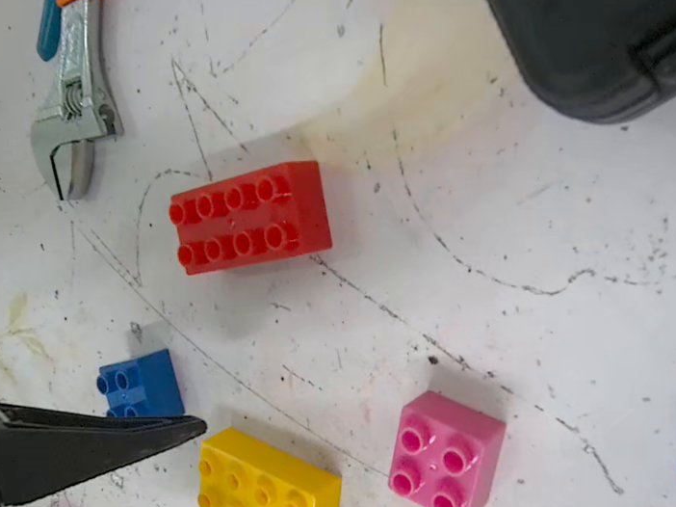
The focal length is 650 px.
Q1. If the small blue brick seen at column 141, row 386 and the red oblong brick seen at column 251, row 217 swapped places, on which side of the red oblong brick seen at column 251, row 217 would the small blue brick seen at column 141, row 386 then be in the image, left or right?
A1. Right

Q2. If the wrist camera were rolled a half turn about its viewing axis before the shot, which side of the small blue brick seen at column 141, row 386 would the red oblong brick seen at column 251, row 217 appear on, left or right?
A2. Left

